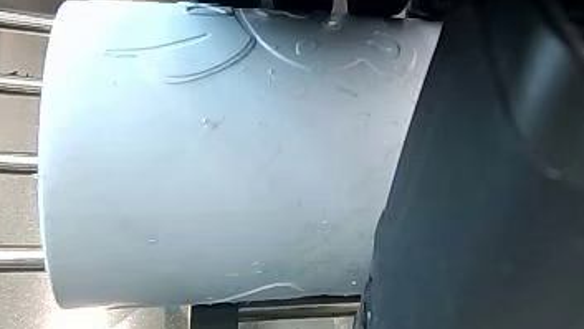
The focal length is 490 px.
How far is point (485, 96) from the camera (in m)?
0.04
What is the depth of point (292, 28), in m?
0.10
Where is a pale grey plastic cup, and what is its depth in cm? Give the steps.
Position in the image: (220, 149)
Edges: (234, 300), (240, 10)
Size in pixels = sqrt((240 - 234)**2 + (300 - 10)**2) = 290 px
Physical size ~ 5.5 cm
Distance from the camera = focal length * physical size / size in pixels = 490 * 5.5 / 290 = 9.3 cm
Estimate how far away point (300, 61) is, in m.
0.09
